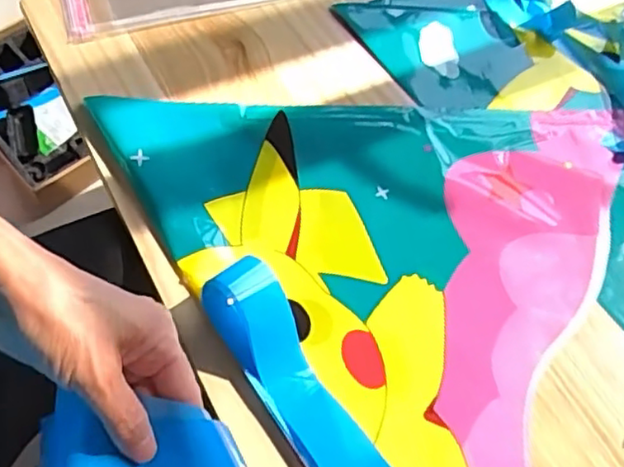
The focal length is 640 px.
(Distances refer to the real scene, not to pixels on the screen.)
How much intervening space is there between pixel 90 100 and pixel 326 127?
0.223 meters

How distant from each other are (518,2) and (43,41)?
0.518 meters

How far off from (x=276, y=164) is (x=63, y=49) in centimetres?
25.7

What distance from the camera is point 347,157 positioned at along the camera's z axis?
0.588m

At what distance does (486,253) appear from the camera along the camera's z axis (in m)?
0.572

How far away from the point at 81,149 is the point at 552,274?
80.1cm

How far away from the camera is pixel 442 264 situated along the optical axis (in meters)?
0.562

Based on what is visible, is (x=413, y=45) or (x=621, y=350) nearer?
(x=621, y=350)

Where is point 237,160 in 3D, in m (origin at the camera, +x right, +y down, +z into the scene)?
(-0.069, -0.067, 0.569)

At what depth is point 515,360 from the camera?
0.537m

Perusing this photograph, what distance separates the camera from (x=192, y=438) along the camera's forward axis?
33.4cm

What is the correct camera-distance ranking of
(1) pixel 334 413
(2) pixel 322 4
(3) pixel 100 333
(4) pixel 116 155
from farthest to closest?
1. (2) pixel 322 4
2. (4) pixel 116 155
3. (1) pixel 334 413
4. (3) pixel 100 333

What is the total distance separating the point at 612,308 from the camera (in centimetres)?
57.1

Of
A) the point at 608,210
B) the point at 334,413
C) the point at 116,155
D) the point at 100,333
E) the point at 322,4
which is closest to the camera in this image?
the point at 100,333

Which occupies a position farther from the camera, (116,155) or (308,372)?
(116,155)

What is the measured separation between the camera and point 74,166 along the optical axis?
1.040 m

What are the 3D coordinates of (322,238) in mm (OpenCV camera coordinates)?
(7, 3, 555)

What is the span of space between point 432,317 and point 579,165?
0.214 metres

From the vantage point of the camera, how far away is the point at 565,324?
0.554 meters

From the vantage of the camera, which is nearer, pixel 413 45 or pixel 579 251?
pixel 579 251

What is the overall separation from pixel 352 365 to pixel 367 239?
106 millimetres

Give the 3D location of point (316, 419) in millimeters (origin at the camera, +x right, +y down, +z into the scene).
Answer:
(0, 130, 480)

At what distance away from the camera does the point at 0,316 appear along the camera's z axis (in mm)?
292
